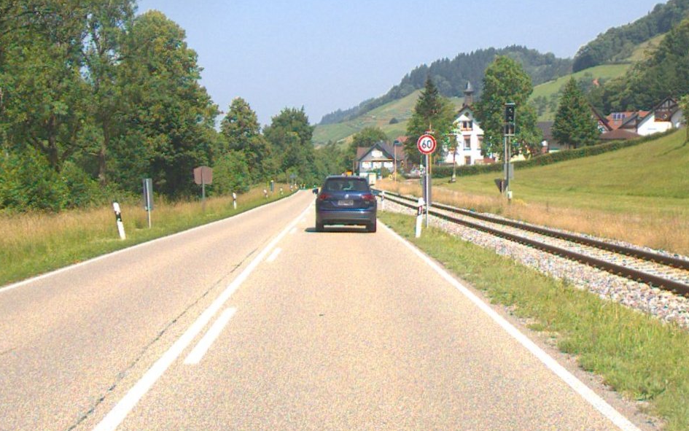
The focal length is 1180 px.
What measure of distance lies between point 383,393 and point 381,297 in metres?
7.34

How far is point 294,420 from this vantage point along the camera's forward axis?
25.4ft

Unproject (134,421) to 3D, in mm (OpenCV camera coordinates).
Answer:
(-1367, 1278, 7768)

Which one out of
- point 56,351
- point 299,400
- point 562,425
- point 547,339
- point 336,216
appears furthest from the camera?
point 336,216

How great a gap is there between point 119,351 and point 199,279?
330 inches

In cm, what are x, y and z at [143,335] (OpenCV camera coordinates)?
(-205, 116, 1208)

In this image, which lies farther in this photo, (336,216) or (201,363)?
(336,216)

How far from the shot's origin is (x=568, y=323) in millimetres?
13025

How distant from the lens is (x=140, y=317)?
13696mm

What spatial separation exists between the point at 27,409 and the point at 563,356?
4.91 m

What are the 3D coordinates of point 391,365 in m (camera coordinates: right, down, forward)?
(0.40, 1.22, 10.13)

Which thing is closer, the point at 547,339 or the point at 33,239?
the point at 547,339

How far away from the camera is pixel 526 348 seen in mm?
11228

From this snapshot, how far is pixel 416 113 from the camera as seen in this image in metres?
38.0

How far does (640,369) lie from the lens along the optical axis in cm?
969

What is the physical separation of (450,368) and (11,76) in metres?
67.2

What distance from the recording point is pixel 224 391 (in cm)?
878

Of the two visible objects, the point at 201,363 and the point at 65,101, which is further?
the point at 65,101

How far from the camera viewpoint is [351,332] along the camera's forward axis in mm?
12228

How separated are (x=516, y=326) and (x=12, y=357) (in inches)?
213

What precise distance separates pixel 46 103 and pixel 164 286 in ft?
181

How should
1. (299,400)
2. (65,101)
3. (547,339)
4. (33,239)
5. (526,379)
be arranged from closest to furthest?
(299,400)
(526,379)
(547,339)
(33,239)
(65,101)

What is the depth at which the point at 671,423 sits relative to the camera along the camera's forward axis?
759cm
